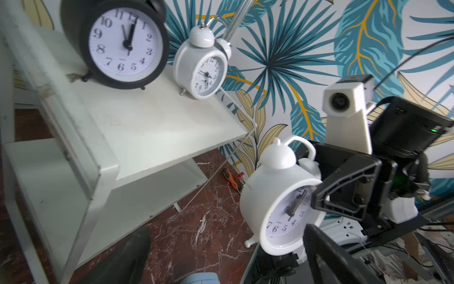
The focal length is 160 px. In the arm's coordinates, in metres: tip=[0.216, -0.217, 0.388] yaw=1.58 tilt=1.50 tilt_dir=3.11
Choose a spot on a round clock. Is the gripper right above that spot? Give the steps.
Round clock: at (286, 187)
Spot straight below the gripper: (190, 261)
Offset right in the picture ≈ 0.049 m
Offset up in the picture ≈ 0.044 m
Picture right, in the arm's axes = (cos(yaw), sin(yaw)) = (cos(1.58), sin(1.58)) = (-0.009, 1.000)
Picture up, in the arm's axes = (-sin(yaw), cos(yaw)) = (-1.000, -0.009)
Move = offset right * picture right + offset up * picture up = 0.049 * (-0.009, 1.000) + 0.044 * (-1.000, -0.009) = (-0.044, 0.049) m
Target = tip + move = (0.216, -0.217) + (-0.044, 0.049) = (0.172, -0.168) m
Length of the move = sqrt((-0.044)^2 + 0.049^2) = 0.066 m
Lined up (within 0.02 m)? 0.066 >= 0.02, so no
